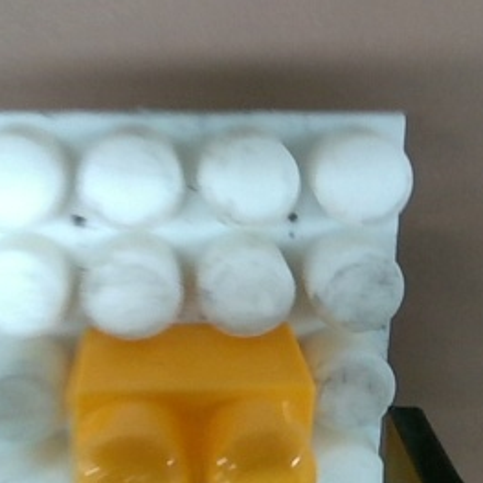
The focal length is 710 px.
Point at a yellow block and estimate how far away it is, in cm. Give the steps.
Location: (186, 410)
Endpoints: (73, 434), (310, 420)
Size in pixels = √((310 − 73)² + (434 − 420)²) = 237 px
Physical size ≈ 5.4 cm
Distance from the camera = focal length × physical size / size in pixels = 710 × 5.4 / 237 = 16.2 cm
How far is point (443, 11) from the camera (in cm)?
21.0
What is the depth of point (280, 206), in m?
0.18
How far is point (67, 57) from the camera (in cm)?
20.1
